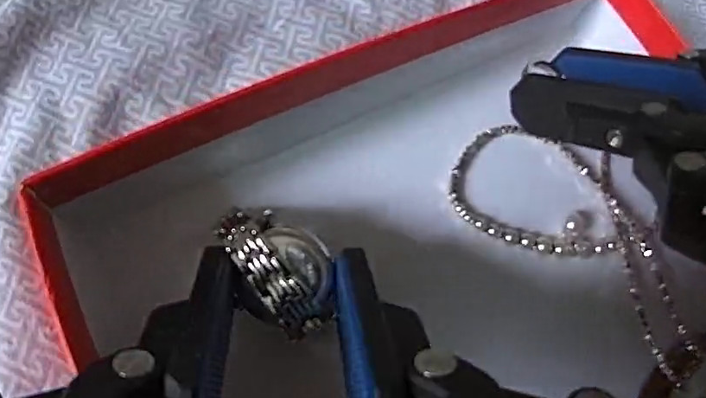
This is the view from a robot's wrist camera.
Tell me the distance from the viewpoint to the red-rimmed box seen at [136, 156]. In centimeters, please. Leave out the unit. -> 11.3
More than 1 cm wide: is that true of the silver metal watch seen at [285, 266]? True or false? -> true
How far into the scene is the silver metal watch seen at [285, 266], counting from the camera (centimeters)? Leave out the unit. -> 12.3
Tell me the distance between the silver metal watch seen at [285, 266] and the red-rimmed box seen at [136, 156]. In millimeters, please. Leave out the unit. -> 43
